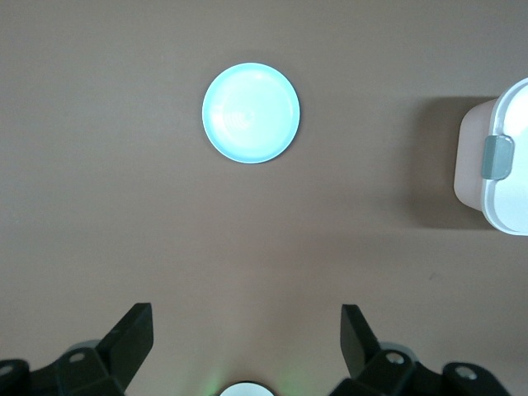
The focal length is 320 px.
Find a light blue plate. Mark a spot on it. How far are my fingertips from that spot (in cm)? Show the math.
Where the fingertips would meet: pixel (246, 322), depth ≈ 16.4 cm
Light blue plate: pixel (252, 113), depth ≈ 61.8 cm
Forward = object depth - fingertip depth = 61.8 - 16.4 = 45.4 cm
Right of the fingertips ≈ -1.8 cm
Down from the fingertips ≈ -23.3 cm
Distance = √(forward² + right² + down²) = √(45.4² + (-1.8)² + (-23.3)²) = 51.1 cm
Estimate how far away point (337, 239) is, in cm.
65.7
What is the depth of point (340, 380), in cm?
71.0
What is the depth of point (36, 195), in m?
0.662
